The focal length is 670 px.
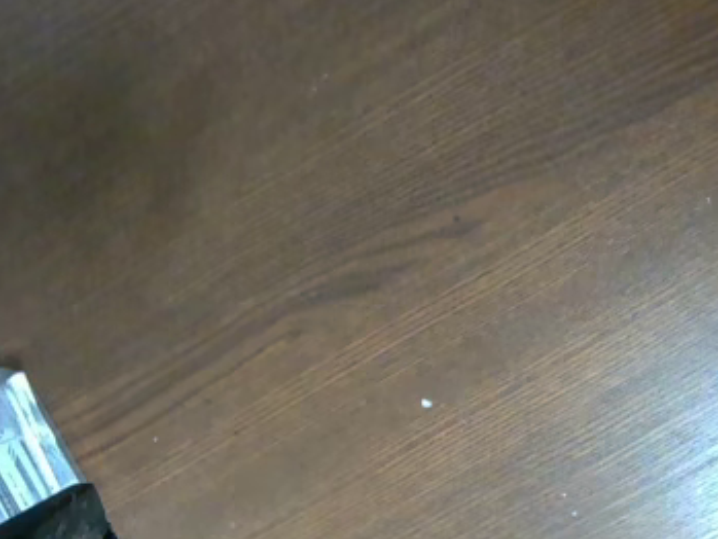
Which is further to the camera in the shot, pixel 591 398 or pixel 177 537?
pixel 177 537

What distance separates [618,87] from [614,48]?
0.02 m

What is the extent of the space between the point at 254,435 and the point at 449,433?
9.4cm

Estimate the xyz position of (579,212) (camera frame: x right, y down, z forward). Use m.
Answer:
(0.104, -0.027, 0.306)

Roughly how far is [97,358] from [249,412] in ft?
0.26

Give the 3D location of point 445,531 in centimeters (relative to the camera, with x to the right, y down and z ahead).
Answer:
(4.1, 12.5, 31.2)

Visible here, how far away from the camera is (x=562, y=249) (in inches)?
12.09

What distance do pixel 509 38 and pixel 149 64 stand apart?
0.17 m

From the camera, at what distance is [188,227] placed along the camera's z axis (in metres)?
0.33

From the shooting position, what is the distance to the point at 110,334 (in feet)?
1.10

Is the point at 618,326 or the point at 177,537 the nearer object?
the point at 618,326

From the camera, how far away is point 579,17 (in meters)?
0.31

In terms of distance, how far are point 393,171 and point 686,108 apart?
14.1 centimetres

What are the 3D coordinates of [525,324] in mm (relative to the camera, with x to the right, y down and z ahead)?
(79, 26, 309)

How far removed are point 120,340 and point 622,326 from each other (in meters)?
0.24

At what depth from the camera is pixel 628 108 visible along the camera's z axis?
11.97 inches

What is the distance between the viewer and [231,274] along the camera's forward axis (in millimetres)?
328

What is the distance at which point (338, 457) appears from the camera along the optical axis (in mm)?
320

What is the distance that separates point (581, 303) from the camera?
0.30 meters

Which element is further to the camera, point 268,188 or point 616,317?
point 268,188

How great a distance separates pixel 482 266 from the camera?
312mm
